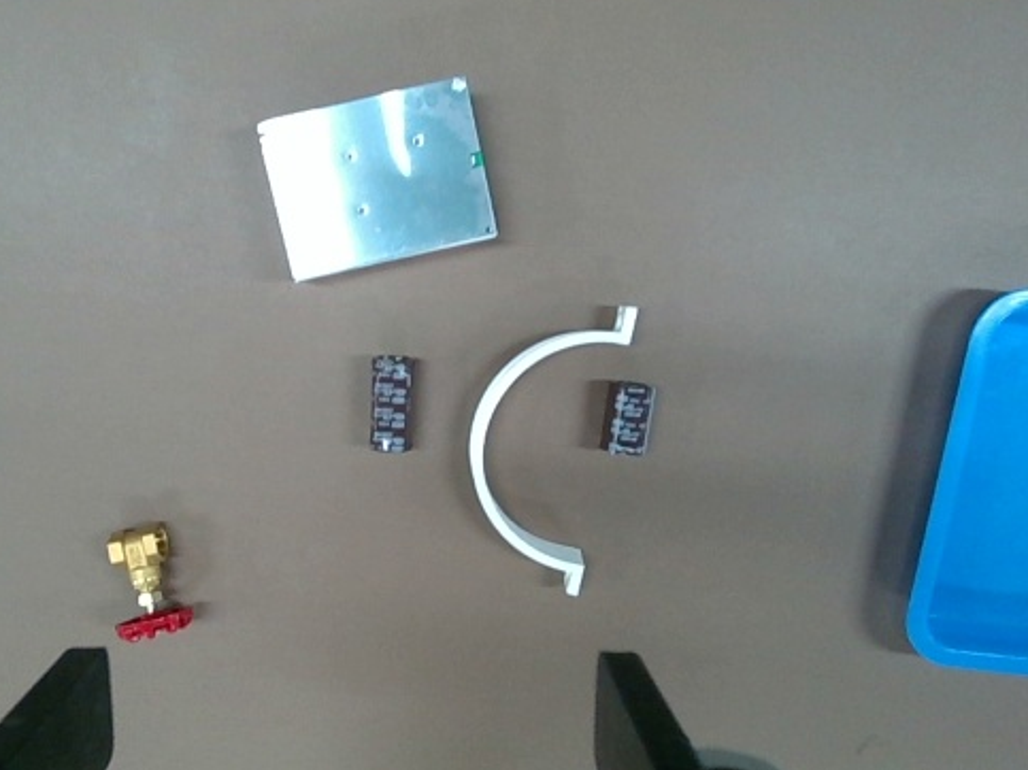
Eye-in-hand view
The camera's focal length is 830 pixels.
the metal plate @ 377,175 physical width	129 millimetres
